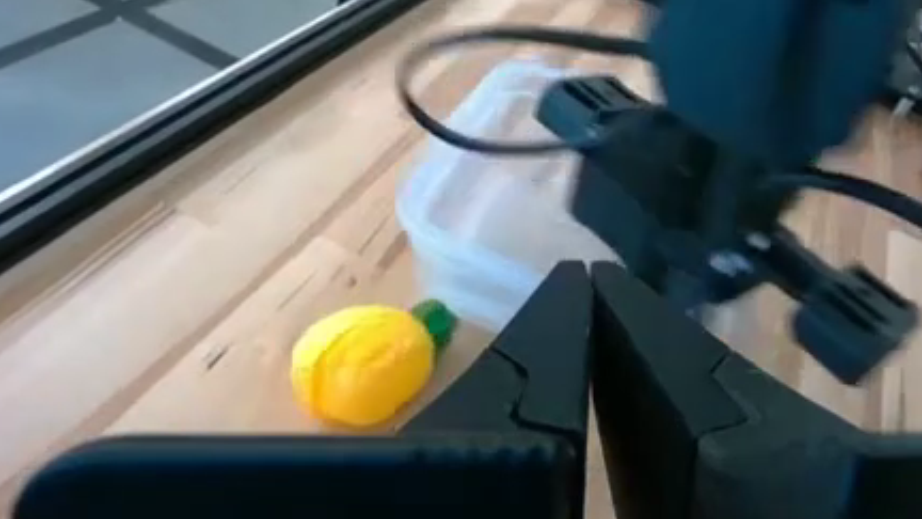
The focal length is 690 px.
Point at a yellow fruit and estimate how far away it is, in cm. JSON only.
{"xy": [363, 359], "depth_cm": 28.0}
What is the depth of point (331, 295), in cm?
34.4
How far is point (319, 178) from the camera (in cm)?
40.4
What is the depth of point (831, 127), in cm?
19.4
